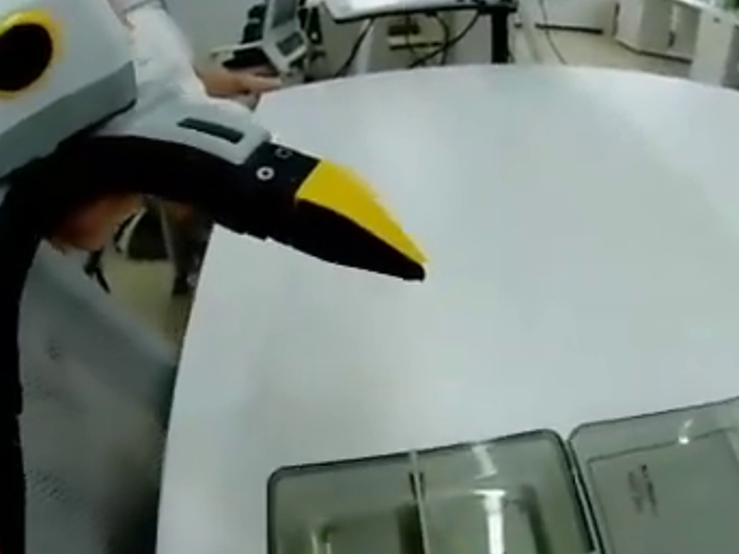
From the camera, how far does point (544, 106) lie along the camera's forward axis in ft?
1.67

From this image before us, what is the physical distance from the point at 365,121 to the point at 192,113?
38.0 centimetres

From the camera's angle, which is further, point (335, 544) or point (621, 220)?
point (621, 220)

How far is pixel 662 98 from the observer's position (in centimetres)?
55.7

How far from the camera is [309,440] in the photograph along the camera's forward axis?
0.22m

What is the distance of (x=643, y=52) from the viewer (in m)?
3.46

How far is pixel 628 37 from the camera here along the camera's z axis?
350.1 cm

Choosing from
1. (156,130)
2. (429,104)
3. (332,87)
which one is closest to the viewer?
(156,130)

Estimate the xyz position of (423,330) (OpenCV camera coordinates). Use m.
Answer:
(0.031, 0.031, 0.264)

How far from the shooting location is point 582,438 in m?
0.16

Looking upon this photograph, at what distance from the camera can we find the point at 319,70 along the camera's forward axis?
9.007 feet

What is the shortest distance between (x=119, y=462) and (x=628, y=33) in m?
4.88

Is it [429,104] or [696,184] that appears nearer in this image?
[696,184]

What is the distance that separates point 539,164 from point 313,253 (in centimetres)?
31.8

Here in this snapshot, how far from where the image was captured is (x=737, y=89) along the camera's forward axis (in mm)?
2423

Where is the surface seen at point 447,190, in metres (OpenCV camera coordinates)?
(0.063, -0.074, 0.375)

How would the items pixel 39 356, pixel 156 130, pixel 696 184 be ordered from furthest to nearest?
pixel 696 184 > pixel 39 356 > pixel 156 130

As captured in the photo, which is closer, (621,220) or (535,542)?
(535,542)

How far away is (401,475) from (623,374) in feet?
0.47

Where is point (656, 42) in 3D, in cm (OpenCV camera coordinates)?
(258.9, -245.5, 333.9)

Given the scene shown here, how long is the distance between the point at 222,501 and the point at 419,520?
10.0 cm

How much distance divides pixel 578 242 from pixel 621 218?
0.191 feet

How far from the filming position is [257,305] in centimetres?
30.2
